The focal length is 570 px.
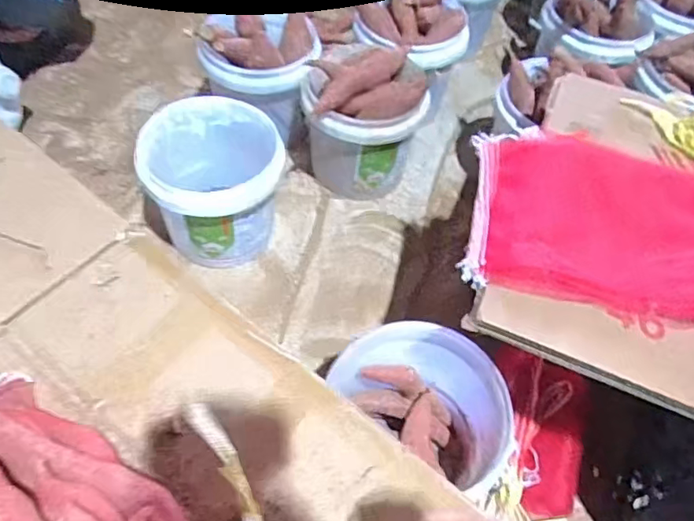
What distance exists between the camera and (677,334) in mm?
567

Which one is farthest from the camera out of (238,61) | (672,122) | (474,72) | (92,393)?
(474,72)

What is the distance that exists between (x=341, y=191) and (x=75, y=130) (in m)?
0.544

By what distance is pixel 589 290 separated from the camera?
1.916 ft

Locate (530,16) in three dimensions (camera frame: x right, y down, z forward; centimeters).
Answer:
(44.8, -59.6, 138.4)

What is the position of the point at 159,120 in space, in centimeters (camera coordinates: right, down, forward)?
(-29.9, -22.3, 90.5)

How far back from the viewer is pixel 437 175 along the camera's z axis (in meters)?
1.116

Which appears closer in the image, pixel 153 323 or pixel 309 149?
pixel 153 323

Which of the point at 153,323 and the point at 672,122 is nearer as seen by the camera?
the point at 153,323

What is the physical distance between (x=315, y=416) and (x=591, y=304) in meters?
0.306

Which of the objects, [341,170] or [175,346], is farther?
[341,170]

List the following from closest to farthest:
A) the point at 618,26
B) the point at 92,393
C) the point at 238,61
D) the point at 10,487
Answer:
the point at 10,487
the point at 92,393
the point at 238,61
the point at 618,26

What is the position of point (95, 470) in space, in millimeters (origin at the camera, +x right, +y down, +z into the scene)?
(-173, 144, 390)

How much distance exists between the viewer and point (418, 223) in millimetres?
1037

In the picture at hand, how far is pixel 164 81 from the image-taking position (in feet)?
4.092

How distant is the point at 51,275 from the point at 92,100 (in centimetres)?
75.2

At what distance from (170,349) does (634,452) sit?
657 mm

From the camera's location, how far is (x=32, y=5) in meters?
1.162

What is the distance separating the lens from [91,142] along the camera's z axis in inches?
43.34

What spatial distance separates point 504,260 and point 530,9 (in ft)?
3.406

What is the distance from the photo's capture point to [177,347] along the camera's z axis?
0.514 m

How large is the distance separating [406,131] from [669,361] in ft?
1.717

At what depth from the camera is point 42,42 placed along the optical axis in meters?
1.210
